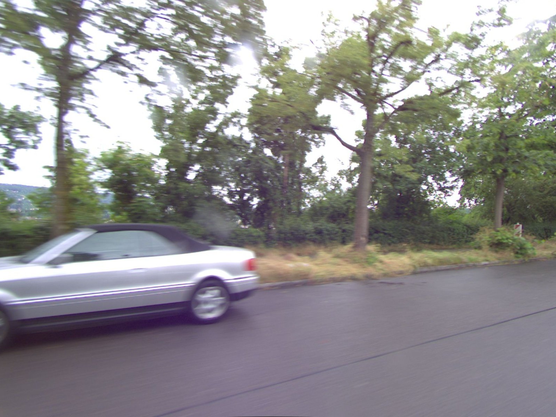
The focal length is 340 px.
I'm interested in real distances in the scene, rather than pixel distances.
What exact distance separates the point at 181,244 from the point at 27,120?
50.0ft

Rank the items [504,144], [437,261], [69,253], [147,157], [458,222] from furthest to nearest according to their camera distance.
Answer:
[458,222] → [504,144] → [147,157] → [437,261] → [69,253]

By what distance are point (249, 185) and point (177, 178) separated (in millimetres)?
6281

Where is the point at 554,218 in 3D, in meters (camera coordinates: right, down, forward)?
(20.58, 0.72, 25.84)

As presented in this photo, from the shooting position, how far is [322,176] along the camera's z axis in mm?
25816

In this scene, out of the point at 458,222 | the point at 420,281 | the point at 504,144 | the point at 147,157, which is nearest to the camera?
the point at 420,281

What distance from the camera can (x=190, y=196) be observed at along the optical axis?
11.9 m

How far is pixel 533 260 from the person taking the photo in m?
12.7

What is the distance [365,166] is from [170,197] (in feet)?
21.9

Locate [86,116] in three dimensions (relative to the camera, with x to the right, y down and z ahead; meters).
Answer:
(-4.49, -2.07, 7.95)

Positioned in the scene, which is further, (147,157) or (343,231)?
(343,231)

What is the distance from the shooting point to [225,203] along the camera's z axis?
17134 millimetres

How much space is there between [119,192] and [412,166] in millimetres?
12224

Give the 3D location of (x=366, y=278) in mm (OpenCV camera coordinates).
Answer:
(2270, 1728, 8824)

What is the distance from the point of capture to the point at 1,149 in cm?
1644

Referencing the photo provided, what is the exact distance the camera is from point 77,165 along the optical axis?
12371 millimetres

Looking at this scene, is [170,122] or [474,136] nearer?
[170,122]

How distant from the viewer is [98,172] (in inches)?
555

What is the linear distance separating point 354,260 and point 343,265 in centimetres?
59

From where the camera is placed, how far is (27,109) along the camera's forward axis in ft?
50.6

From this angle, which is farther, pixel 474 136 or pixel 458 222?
pixel 458 222

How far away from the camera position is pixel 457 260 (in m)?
11.4

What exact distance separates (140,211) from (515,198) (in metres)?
21.5
